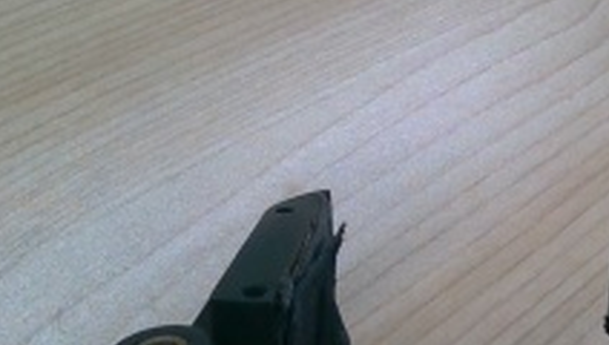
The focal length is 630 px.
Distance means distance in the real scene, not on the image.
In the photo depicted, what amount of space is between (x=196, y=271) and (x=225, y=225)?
12mm

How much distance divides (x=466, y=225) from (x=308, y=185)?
39 mm

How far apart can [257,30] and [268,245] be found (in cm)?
8.3

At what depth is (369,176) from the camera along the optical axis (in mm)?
148

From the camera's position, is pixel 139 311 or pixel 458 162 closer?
pixel 139 311

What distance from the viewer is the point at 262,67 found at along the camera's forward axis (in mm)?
154

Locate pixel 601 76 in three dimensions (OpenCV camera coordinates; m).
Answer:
(0.084, -0.028, 0.168)

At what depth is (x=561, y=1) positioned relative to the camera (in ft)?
0.574

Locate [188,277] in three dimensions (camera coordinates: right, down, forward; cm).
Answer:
(-2.4, 2.2, 13.5)

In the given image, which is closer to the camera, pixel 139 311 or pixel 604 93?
pixel 139 311

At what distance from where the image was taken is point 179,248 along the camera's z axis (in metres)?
0.137

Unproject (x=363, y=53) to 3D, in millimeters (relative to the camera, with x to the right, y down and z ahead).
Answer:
(15, -30, 160)

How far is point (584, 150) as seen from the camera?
6.27 inches

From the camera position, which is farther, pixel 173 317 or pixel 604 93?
pixel 604 93

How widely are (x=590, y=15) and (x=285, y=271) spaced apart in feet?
0.460

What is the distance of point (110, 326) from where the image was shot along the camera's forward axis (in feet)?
0.427

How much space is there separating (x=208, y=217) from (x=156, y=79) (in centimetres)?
3.4

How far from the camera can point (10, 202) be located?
137 mm

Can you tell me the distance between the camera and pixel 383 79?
15.8 centimetres

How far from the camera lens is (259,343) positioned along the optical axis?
0.074m
